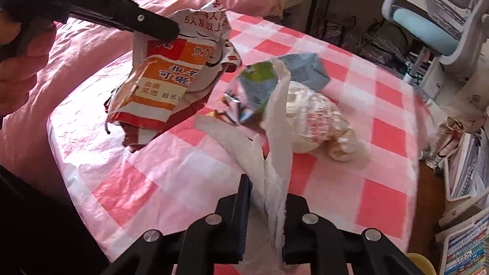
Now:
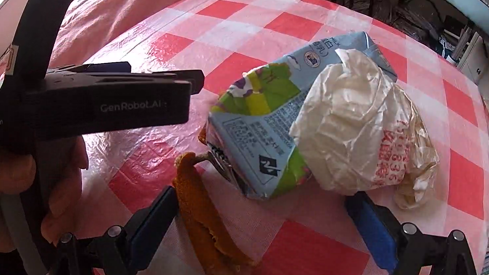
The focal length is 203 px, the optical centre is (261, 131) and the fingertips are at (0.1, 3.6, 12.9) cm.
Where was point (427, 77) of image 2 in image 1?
[363, 79]
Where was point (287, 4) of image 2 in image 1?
[269, 33]
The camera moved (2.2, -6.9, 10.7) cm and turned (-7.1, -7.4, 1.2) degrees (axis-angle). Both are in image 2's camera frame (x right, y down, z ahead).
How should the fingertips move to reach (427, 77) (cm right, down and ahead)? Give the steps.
Match in image 1: (363, 79)
Lens distortion: too large to triangulate
Depth ≈ 16.8 cm
Right of the camera ≈ 19.0 cm
Down from the camera ≈ -6.2 cm
Offset = (right, down, depth) - fingertips = (19.0, -6.2, 16.8) - (0.1, 3.6, 12.9) = (18.9, -9.8, 3.9) cm
Would the fingertips close on that exact spot? no
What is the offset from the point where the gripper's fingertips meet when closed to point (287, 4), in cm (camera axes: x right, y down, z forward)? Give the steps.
Match in image 1: (269, 33)
Lens distortion: too large to triangulate
Depth ≈ 25.0 cm
Right of the camera ≈ 3.7 cm
Down from the camera ≈ -18.4 cm
Offset = (right, down, depth) - fingertips = (3.7, -18.4, 25.0) - (0.1, 3.6, 12.9) = (3.6, -22.0, 12.1) cm
Would the fingertips close on that exact spot? no
